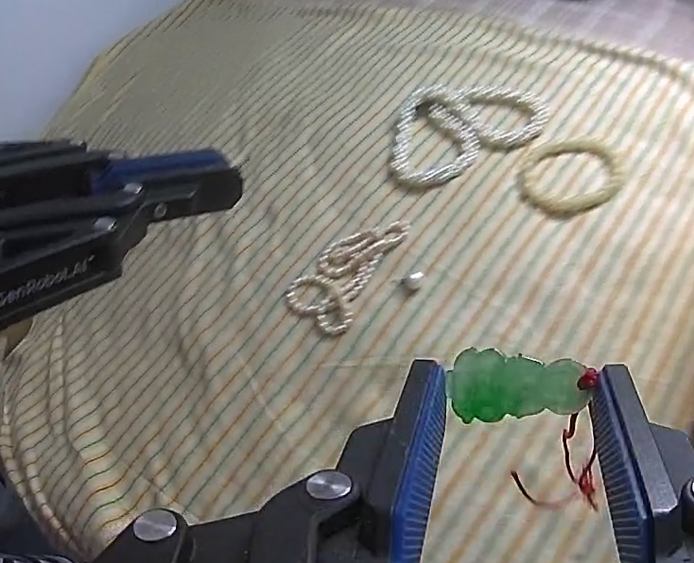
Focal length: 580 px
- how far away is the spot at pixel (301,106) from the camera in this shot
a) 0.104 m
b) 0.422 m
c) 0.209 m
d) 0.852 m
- b) 0.422 m
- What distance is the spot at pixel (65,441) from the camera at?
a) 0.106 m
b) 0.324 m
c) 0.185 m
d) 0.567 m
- b) 0.324 m
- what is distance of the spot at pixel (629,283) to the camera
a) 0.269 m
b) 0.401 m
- a) 0.269 m
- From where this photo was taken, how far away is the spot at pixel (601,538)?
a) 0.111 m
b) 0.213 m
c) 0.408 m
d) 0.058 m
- b) 0.213 m
